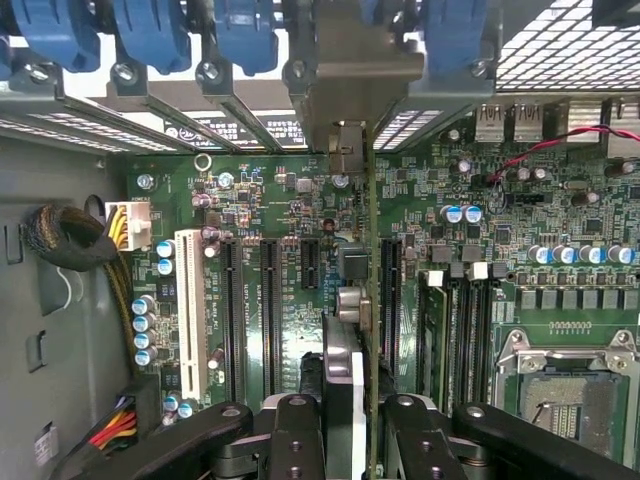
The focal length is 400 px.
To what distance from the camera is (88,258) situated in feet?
0.497

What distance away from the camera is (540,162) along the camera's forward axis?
19.5 centimetres

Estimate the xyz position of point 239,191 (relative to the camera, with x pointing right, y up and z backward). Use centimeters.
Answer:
(-4.0, 2.7, -19.9)

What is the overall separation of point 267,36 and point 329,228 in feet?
0.414

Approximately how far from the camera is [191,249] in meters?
0.191

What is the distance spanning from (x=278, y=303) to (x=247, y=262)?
2.7 cm

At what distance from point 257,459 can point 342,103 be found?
9.1cm

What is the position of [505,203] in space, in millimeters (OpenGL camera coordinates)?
(85, 19, -179)

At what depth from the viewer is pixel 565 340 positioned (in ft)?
0.671

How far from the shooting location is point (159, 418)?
0.205 metres

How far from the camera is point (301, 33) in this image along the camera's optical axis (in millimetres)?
86

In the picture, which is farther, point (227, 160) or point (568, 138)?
point (227, 160)

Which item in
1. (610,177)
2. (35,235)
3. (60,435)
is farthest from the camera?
(610,177)

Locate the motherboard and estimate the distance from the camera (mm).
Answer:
[281, 199], 200 mm

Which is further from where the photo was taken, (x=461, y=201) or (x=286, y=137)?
(x=461, y=201)

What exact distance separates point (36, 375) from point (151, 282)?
2.61 inches

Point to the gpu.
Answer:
[366,259]

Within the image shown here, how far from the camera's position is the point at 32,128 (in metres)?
0.123

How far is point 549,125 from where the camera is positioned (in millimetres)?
179
